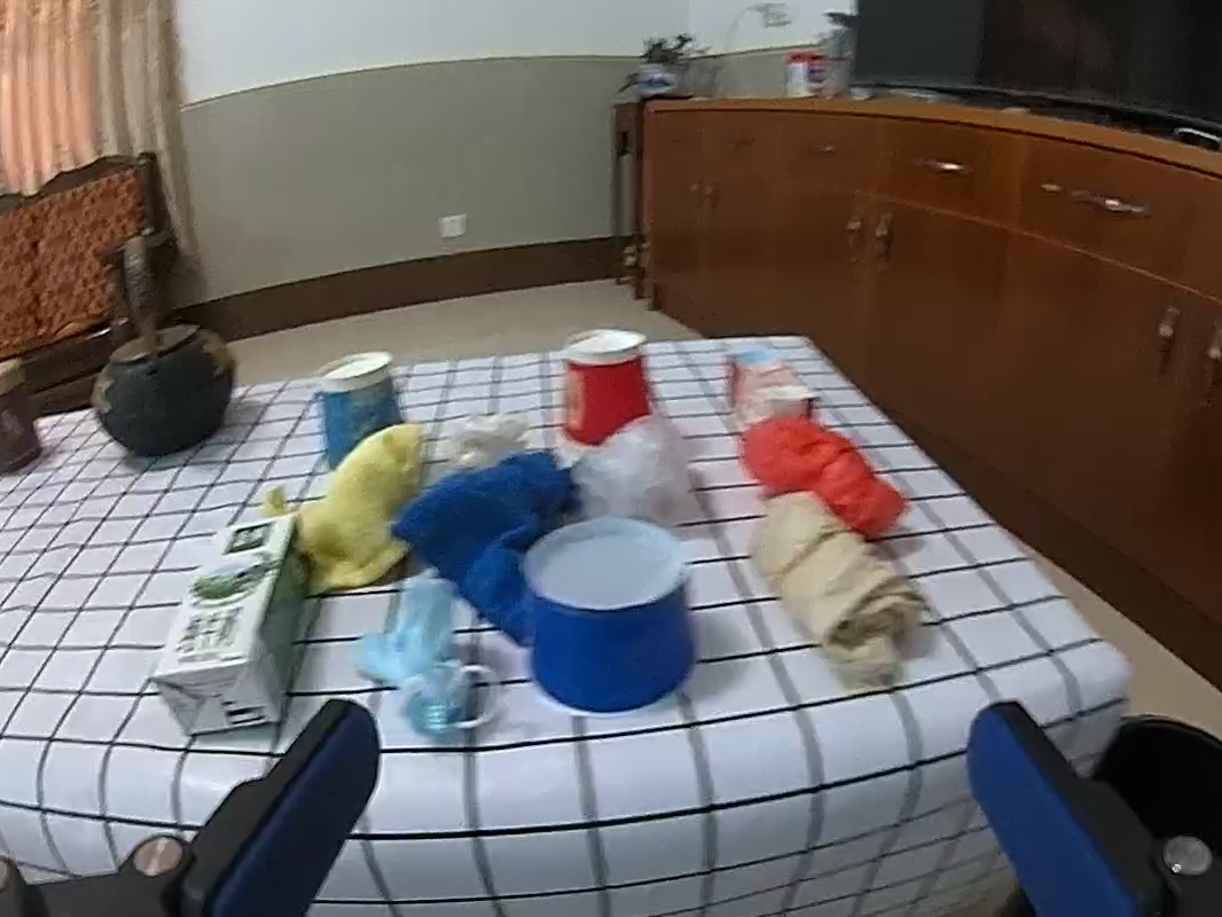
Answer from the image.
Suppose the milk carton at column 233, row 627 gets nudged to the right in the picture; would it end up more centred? yes
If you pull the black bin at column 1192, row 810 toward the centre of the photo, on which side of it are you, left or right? left
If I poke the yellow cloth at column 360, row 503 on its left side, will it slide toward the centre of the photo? yes
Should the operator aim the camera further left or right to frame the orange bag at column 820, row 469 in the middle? right
